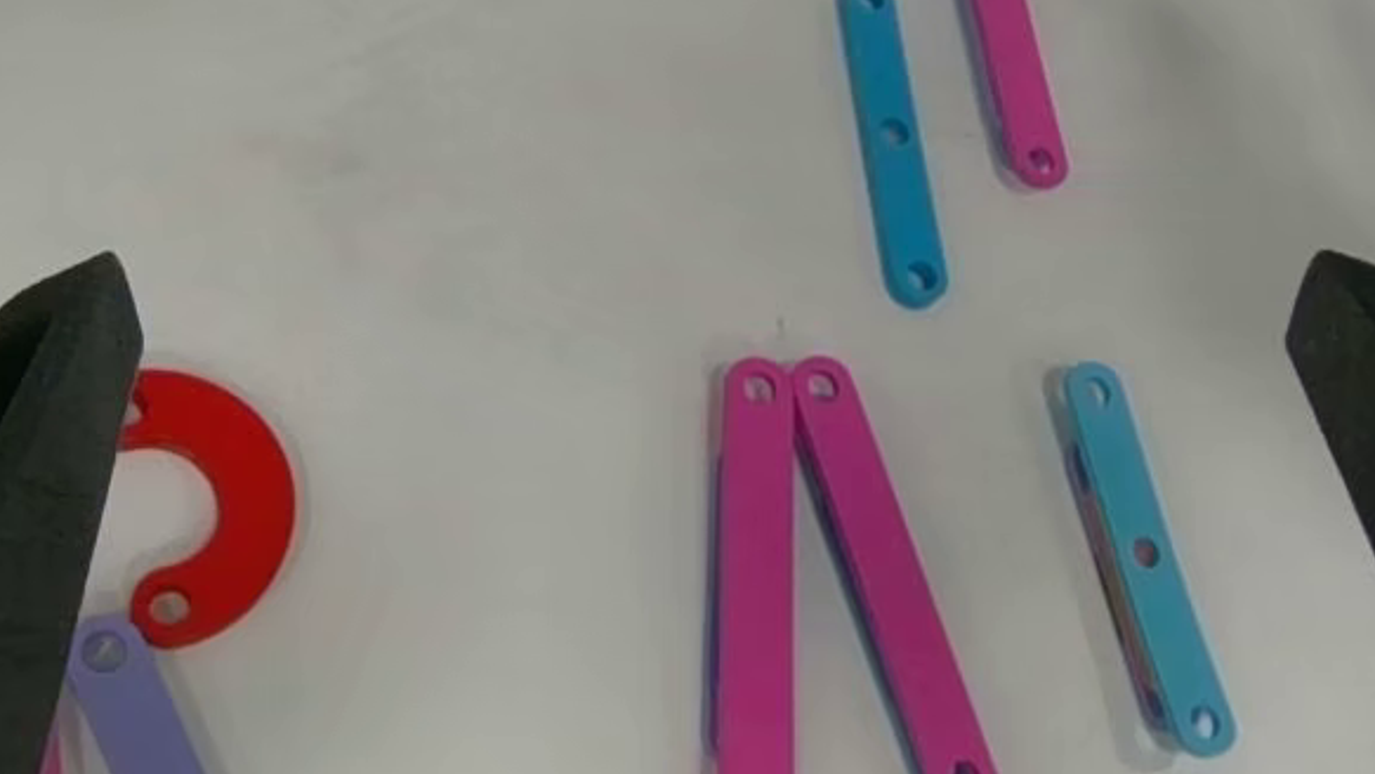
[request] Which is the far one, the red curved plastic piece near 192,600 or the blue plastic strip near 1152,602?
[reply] the blue plastic strip
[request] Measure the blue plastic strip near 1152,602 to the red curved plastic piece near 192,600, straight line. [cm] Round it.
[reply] 27 centimetres
